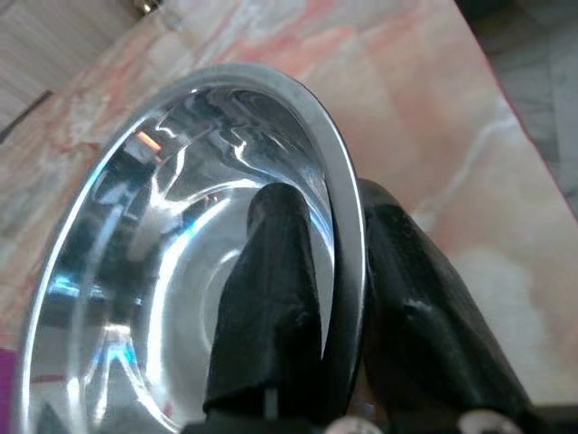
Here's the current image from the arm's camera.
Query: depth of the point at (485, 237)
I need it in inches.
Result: Approx. 4.2 inches.
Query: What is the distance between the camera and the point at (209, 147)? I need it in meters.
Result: Approx. 0.152 meters.
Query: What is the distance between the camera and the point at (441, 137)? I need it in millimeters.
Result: Approx. 137 millimeters.
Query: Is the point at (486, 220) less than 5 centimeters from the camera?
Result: Nope.
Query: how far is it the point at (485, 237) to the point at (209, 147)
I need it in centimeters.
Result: Approx. 10.9 centimeters.
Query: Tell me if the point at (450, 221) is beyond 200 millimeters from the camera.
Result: Nope.
